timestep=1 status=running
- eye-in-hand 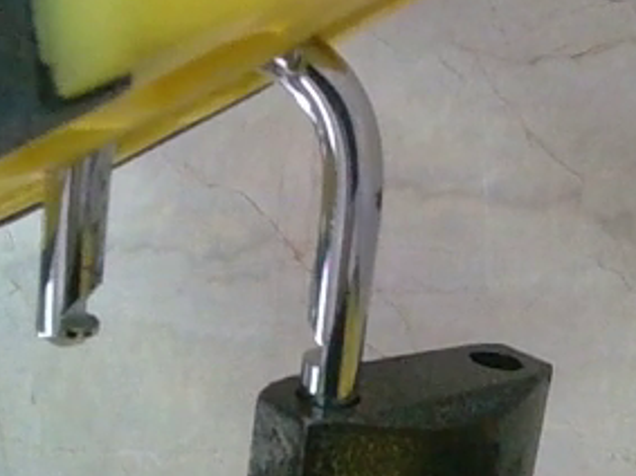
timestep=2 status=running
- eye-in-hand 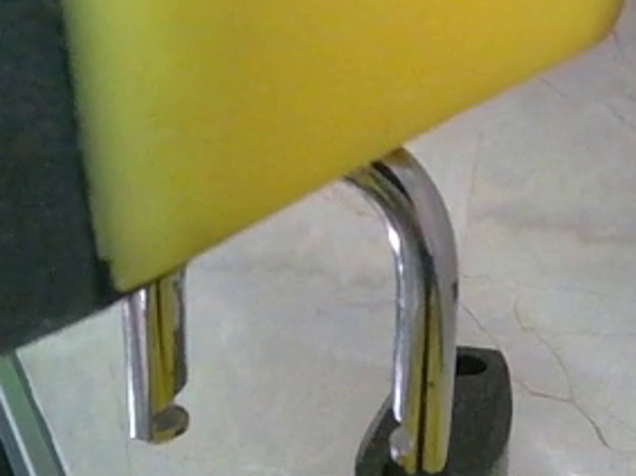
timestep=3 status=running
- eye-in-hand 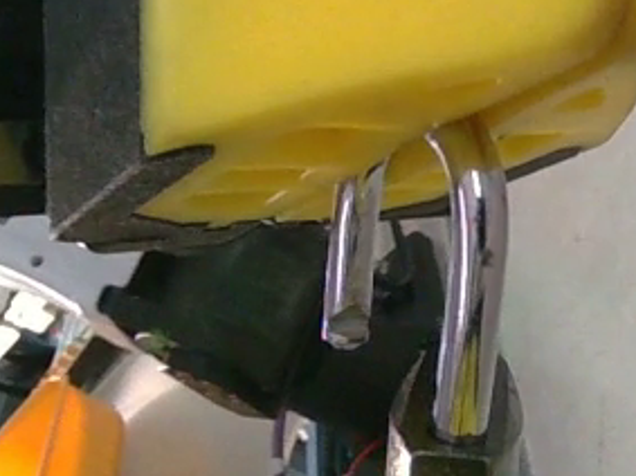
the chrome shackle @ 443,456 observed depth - 7.9 cm
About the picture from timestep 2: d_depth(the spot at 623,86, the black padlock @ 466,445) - 9.6 cm
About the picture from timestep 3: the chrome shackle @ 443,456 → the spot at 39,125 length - 7.6 cm
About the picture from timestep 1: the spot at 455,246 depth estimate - 17.4 cm
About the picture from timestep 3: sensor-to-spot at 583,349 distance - 35.7 cm
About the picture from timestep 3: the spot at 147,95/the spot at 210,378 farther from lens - the spot at 210,378
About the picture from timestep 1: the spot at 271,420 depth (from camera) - 8.4 cm
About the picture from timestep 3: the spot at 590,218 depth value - 39.5 cm
